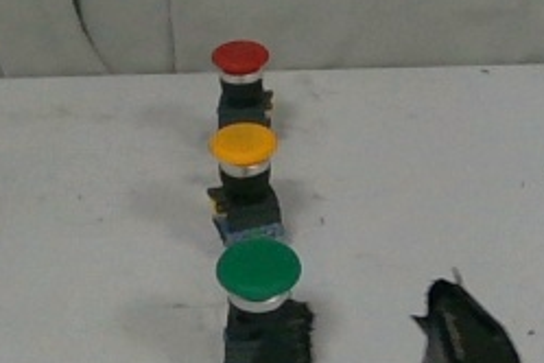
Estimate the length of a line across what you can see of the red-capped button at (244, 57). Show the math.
Actual size ~ 3.6 cm
Edge pixels: (213, 57), (267, 57)
Apparent size = 267 - 213 = 54 px
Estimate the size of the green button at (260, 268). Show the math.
Actual size ~ 3.7 cm
Edge pixels: (217, 268), (300, 268)
Apparent size = 300 - 217 = 83 px
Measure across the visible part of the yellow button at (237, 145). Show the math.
Actual size ~ 3.6 cm
Edge pixels: (210, 145), (276, 145)
Apparent size = 276 - 210 = 66 px
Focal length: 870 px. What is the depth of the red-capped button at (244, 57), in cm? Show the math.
Distance from the camera = focal length * actual size / apparent size = 870 * 3.6 / 54 = 58.0 cm
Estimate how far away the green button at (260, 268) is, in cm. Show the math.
Distance from the camera = focal length * actual size / apparent size = 870 * 3.7 / 83 = 38.8 cm
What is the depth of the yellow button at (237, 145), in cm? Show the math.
Distance from the camera = focal length * actual size / apparent size = 870 * 3.6 / 66 = 47.5 cm
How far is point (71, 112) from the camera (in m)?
0.663
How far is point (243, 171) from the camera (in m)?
0.472
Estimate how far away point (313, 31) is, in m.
0.685
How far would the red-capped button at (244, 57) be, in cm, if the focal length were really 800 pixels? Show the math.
Distance from the camera = focal length * actual size / apparent size = 800 * 3.6 / 54 = 53.3 cm
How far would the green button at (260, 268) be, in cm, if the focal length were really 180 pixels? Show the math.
Distance from the camera = focal length * actual size / apparent size = 180 * 3.7 / 83 = 8.0 cm
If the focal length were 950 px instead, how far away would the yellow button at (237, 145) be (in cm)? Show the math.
Distance from the camera = focal length * actual size / apparent size = 950 * 3.6 / 66 = 51.8 cm
